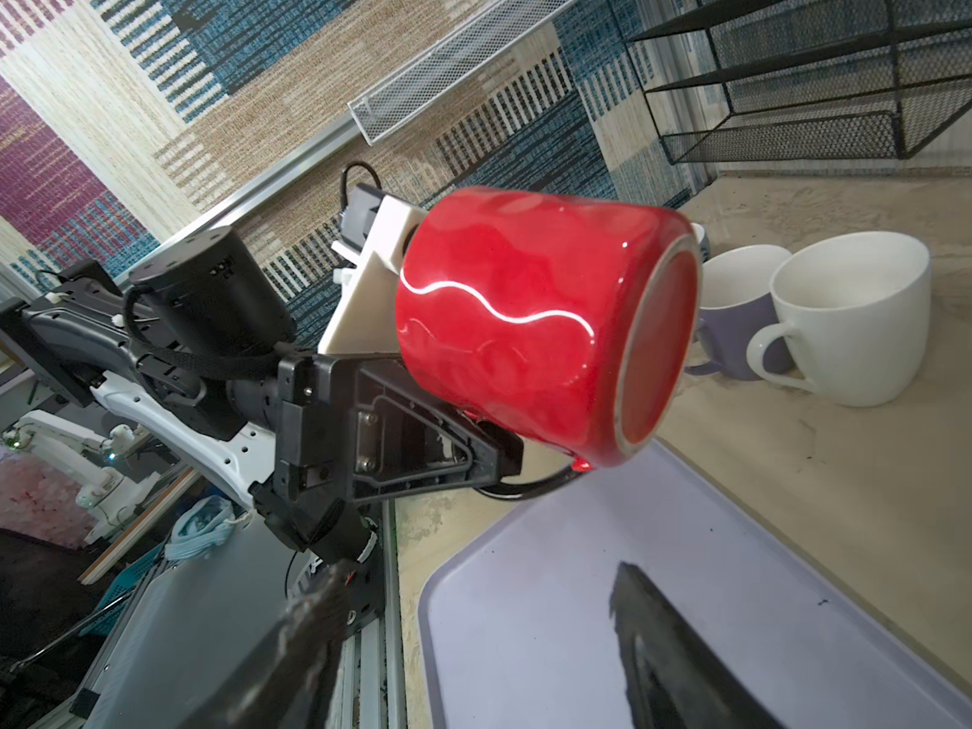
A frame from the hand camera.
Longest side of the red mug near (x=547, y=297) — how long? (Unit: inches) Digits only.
3.9
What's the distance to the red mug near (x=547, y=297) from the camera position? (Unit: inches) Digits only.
4.5
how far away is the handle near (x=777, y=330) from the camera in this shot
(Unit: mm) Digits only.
289
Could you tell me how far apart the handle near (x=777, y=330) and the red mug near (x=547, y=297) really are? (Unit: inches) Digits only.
10.2
